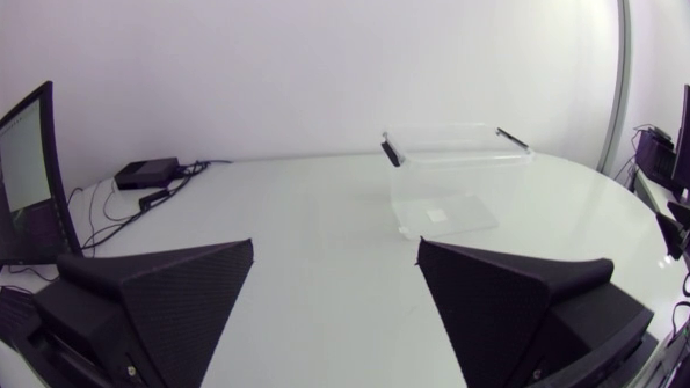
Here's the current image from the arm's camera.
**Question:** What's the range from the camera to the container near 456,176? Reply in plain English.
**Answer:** The distance between the camera and the container near 456,176 comes out to 0.407 meters.

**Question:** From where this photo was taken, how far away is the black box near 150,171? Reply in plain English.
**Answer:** Along the camera's viewing axis, the black box near 150,171 is 0.672 meters out.

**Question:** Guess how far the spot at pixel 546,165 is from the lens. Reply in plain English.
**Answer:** From where the picture was taken, the spot at pixel 546,165 is about 0.752 meters away.

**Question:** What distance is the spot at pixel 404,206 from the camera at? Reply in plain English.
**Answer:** From where the picture was taken, the spot at pixel 404,206 is about 0.582 meters away.

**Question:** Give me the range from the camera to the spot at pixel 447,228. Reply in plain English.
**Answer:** From where the picture was taken, the spot at pixel 447,228 is about 0.515 meters away.

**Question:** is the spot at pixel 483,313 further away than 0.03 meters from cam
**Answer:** Yes.

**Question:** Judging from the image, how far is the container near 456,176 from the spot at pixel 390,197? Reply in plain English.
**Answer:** The container near 456,176 and the spot at pixel 390,197 sit about 0.231 meters from each other.

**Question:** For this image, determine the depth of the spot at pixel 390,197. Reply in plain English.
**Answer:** From the viewpoint of this photo, the spot at pixel 390,197 is 0.622 meters away.

